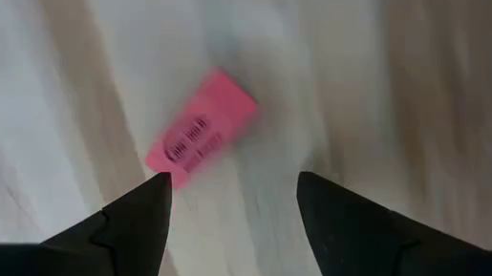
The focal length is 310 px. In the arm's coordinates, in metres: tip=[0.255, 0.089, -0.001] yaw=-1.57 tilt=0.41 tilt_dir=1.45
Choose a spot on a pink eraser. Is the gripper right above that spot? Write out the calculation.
Pink eraser: at (220, 111)
Spot straight below the gripper: (246, 175)
Gap right in the image ≈ -0.008 m
Gap up in the image ≈ 0.026 m
Image right, in the arm's axes = (cos(yaw), sin(yaw)) = (cos(-1.57), sin(-1.57)) = (0.001, -1.000)
Image up, in the arm's axes = (-sin(yaw), cos(yaw)) = (1.000, 0.001)
Move = gap right × image right + gap up × image up = -0.008 × (0.001, -1.000) + 0.026 × (1.000, 0.001) = (0.026, 0.008) m
Goal = tip + move = (0.255, 0.089) + (0.026, 0.008) = (0.281, 0.097) m
Length of the move = √(0.026² + 0.008²) = 0.027 m
Lined up (within 0.02 m)? 0.027 ≥ 0.02, so no
